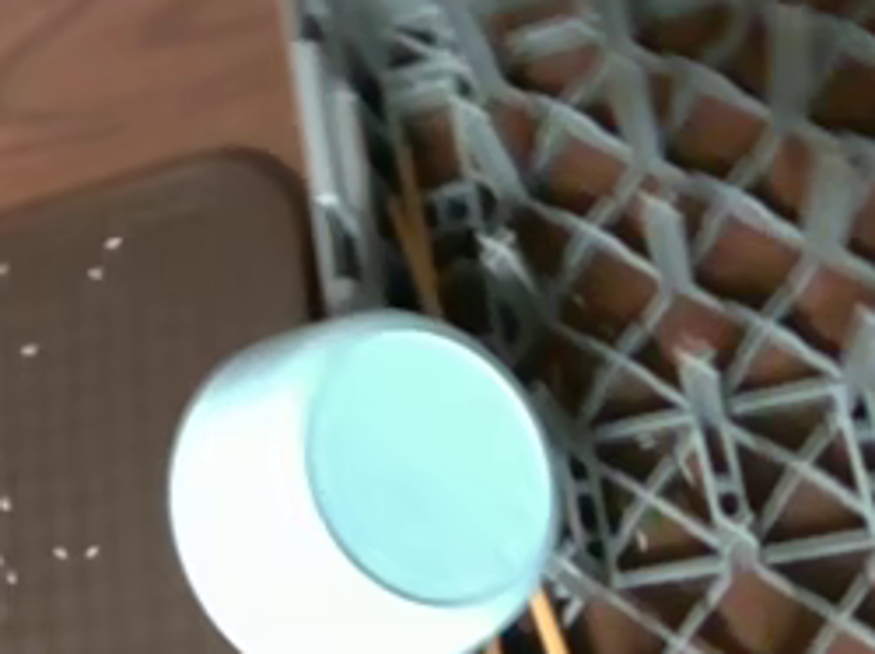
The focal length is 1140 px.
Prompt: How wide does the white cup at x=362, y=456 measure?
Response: I'd estimate 0.111m.

